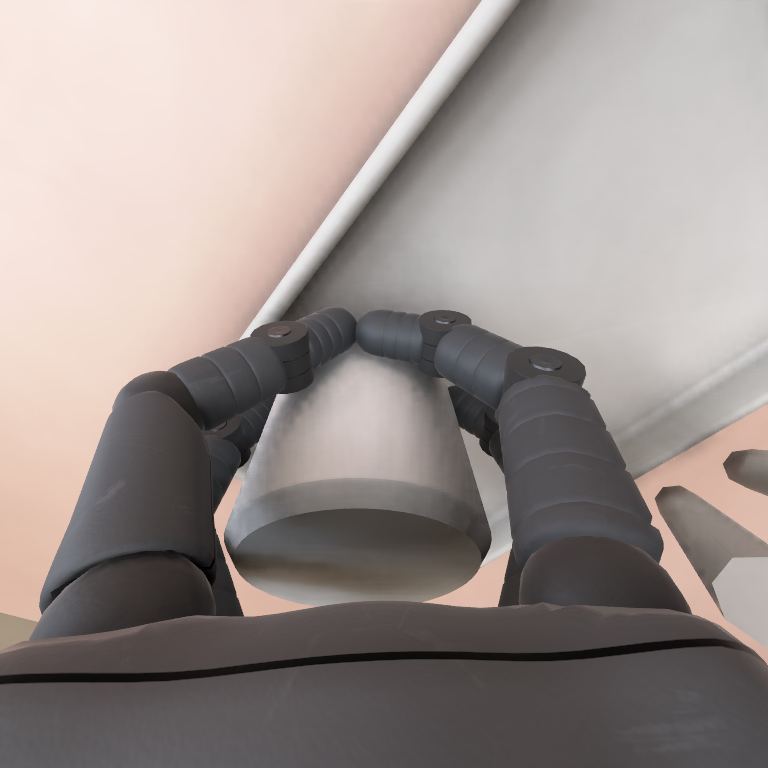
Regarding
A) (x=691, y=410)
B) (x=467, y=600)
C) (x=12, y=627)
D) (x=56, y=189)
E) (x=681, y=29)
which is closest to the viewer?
(x=681, y=29)

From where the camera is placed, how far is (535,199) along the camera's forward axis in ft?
0.462

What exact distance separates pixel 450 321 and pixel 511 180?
3.05 inches

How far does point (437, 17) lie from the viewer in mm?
115

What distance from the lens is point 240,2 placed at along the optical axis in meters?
0.111

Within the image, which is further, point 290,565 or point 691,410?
point 691,410

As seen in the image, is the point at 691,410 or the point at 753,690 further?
the point at 691,410

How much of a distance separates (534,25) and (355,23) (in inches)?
2.31

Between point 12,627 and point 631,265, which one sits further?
point 12,627

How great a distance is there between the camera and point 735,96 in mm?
125

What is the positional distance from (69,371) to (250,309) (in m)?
0.105

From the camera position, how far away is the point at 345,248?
0.486 ft

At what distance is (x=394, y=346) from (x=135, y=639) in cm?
8.7

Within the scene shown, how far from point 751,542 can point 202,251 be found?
217 millimetres

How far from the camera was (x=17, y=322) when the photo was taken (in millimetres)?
166

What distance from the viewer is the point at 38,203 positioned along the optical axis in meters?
0.139

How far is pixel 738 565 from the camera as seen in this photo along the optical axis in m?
0.088

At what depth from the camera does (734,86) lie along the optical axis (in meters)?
0.124

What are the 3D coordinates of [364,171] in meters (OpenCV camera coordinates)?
(-0.006, -0.070, 0.114)

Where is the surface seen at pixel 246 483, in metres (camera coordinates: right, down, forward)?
(-0.037, 0.026, 0.092)

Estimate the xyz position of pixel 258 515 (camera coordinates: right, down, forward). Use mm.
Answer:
(-29, 31, 81)

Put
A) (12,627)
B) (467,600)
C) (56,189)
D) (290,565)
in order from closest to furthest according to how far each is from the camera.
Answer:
(290,565) < (56,189) < (467,600) < (12,627)

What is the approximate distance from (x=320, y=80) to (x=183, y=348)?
132 millimetres
